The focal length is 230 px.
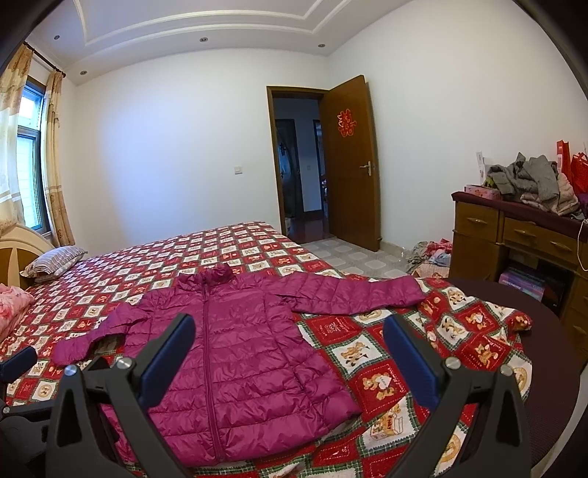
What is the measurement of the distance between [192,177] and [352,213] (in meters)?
1.962

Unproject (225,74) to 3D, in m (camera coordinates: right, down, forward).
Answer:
(-0.736, -2.117, 2.003)

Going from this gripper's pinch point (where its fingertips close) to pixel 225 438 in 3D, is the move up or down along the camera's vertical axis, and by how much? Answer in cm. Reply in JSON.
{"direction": "down", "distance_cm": 23.3}

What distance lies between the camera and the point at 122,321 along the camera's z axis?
0.455 m

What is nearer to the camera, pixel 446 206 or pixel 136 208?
pixel 446 206

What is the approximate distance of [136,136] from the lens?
1.845 m

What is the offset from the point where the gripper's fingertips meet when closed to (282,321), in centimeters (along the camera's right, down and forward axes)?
(-1.1, 11.8, 35.3)

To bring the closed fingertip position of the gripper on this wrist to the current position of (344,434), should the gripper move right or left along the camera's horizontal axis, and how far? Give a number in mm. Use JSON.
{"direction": "right", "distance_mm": 85}

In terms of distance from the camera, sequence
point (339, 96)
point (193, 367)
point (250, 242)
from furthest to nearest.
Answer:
point (339, 96)
point (250, 242)
point (193, 367)

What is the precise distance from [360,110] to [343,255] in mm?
1682

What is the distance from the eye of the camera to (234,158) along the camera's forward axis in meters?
2.357

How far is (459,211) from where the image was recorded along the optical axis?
3.106ft

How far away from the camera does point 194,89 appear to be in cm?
193.6

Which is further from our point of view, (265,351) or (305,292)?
(305,292)

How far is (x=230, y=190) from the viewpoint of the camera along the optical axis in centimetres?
243.6

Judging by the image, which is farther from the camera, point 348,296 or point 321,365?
point 348,296

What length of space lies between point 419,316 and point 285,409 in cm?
35.0

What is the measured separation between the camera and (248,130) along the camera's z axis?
2319mm

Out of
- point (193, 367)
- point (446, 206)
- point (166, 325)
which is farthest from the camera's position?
point (446, 206)

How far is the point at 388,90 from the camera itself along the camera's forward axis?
1.687 m

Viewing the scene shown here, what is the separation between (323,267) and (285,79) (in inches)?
106.38

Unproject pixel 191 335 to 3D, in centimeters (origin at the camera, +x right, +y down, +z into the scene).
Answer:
(-5.4, 4.7, 11.2)

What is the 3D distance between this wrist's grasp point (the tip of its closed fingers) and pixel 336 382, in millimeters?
271

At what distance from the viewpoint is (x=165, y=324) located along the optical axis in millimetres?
501

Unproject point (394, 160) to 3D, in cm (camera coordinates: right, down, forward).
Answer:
(109.6, -91.9, 197.3)

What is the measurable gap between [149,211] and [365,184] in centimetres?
244.1

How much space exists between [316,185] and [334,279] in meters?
4.158
